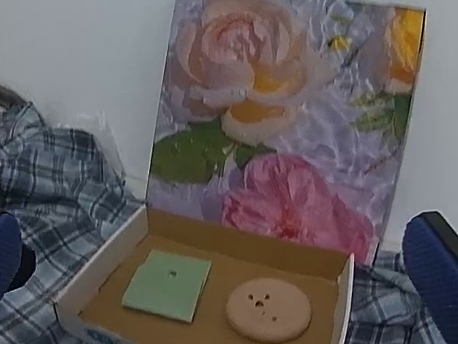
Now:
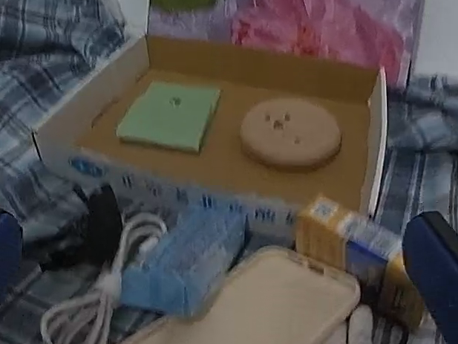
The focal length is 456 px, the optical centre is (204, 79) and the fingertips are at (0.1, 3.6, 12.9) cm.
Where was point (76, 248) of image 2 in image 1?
out of view
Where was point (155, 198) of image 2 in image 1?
out of view
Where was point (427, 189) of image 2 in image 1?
out of view
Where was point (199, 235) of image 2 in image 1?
out of view
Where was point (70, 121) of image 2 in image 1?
[83, 290]
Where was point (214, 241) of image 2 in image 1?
out of view
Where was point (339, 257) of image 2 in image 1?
out of view
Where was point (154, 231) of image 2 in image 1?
out of view
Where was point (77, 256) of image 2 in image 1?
out of view
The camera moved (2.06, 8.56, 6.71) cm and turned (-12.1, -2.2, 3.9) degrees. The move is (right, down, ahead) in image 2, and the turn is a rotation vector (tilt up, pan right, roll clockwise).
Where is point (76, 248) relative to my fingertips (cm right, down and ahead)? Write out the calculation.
In image 1: out of view, so can't triangulate
Depth: about 25.4 cm
Right of the camera: about -7.7 cm
Down from the camera: about 10.2 cm
From the fingertips = (right, down, depth) - fingertips = (-7.7, 10.2, 25.4) - (0.1, 3.6, 12.9) = (-7.8, 6.6, 12.5) cm
Would the fingertips close on that exact spot? no
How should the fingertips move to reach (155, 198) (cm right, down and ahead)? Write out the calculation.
In image 1: out of view, so can't triangulate
Depth: about 29.8 cm
Right of the camera: about -3.3 cm
Down from the camera: about 8.0 cm
From the fingertips = (right, down, depth) - fingertips = (-3.3, 8.0, 29.8) - (0.1, 3.6, 12.9) = (-3.4, 4.4, 16.9) cm
Would the fingertips close on that exact spot? no
